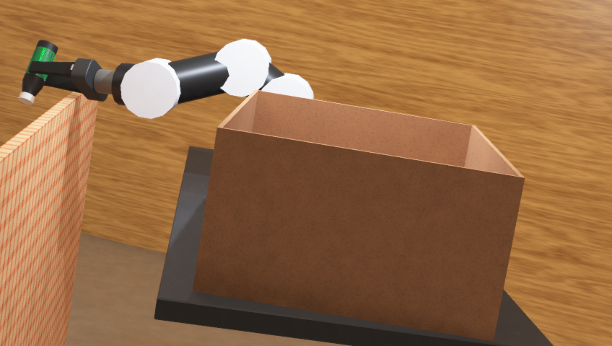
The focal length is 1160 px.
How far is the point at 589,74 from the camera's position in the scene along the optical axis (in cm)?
438.7

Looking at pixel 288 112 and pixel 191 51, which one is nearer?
pixel 288 112

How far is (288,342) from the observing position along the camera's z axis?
4.085 metres

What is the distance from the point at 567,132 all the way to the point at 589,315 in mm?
709

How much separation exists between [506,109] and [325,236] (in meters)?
3.104

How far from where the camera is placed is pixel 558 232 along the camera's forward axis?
4.482m

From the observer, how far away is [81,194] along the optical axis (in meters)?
2.697

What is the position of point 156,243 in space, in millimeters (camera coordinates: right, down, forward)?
(-653, 307, 5067)

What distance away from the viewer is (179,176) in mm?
4999

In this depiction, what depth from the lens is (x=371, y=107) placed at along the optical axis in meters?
4.684

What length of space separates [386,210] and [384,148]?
594mm

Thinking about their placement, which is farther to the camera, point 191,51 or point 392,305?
point 191,51

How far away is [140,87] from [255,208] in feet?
2.449

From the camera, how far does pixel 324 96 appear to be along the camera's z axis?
4.746 metres

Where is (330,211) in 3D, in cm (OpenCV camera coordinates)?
(3.1, 5.0, 150.4)

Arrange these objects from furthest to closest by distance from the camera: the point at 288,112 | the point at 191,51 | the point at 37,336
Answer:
1. the point at 191,51
2. the point at 37,336
3. the point at 288,112

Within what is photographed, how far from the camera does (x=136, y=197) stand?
507.8cm

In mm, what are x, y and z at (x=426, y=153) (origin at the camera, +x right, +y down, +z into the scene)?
(216, -36, 2085)

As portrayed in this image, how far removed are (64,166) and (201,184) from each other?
26.8 centimetres

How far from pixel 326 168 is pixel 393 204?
98 millimetres

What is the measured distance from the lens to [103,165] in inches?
201.46

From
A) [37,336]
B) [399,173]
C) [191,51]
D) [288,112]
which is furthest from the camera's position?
[191,51]

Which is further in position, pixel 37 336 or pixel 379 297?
pixel 37 336
